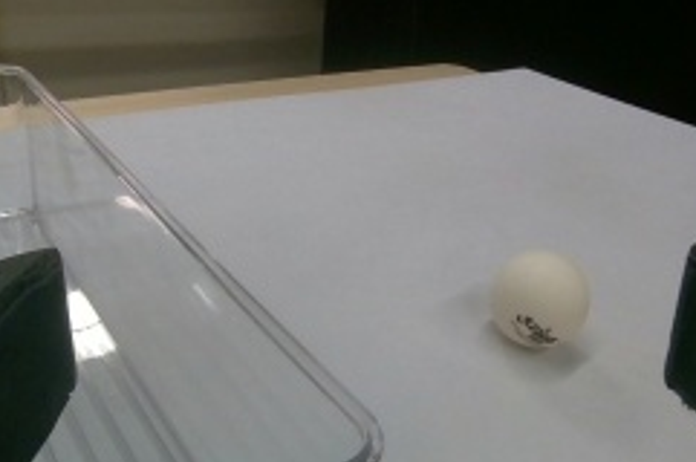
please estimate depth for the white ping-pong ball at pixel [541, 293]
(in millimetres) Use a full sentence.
In this image, the depth of the white ping-pong ball at pixel [541, 293] is roughly 243 mm.
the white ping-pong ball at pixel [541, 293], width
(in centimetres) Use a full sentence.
The real width of the white ping-pong ball at pixel [541, 293] is roughly 3.7 cm.
